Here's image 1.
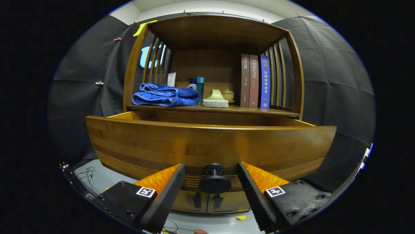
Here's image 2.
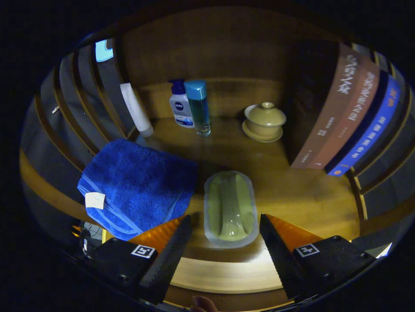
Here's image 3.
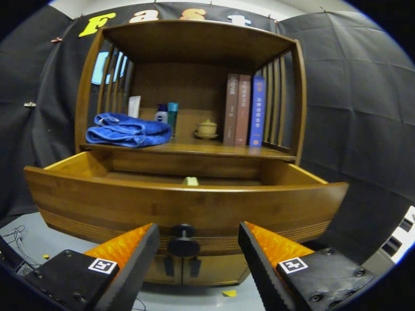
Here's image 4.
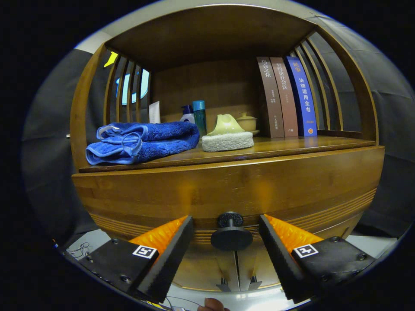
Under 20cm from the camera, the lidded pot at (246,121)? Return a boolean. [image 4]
False
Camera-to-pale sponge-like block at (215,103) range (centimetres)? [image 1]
Measured from the camera, the pale sponge-like block at (215,103) is 30.1cm away.
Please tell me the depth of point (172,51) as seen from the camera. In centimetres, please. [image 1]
Looking through the camera, point (172,51) is about 56.4cm away.
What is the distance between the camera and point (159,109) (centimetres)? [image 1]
Point (159,109) is at a depth of 27.5cm.
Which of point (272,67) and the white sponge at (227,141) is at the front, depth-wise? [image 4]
Of point (272,67) and the white sponge at (227,141), the lower depth value goes to the white sponge at (227,141).
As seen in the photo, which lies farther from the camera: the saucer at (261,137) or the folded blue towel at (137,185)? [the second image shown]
Of the pair the saucer at (261,137) and the folded blue towel at (137,185), the one farther out is the saucer.
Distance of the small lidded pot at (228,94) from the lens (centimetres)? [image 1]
The distance between the lens and the small lidded pot at (228,94) is 50.2cm.
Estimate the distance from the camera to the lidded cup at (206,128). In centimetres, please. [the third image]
From the lens, the lidded cup at (206,128) is about 58.2cm away.
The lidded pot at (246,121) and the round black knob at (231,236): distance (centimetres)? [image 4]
The lidded pot at (246,121) and the round black knob at (231,236) are 33.6cm apart.
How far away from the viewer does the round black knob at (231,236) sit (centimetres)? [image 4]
The distance between the lens and the round black knob at (231,236) is 9.7cm.
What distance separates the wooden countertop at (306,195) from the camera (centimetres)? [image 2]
From the lens, the wooden countertop at (306,195) is about 18.5cm away.
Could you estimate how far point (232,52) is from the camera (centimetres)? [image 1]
Along the camera's viewing axis, point (232,52) is 55.5cm out.
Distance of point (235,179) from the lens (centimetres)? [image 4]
The camera is separated from point (235,179) by 12.4cm.
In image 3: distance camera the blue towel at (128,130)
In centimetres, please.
The range from the camera to the blue towel at (128,130) is 35.0cm.
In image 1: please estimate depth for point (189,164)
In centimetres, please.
In camera coordinates, point (189,164) has a depth of 13.6cm.
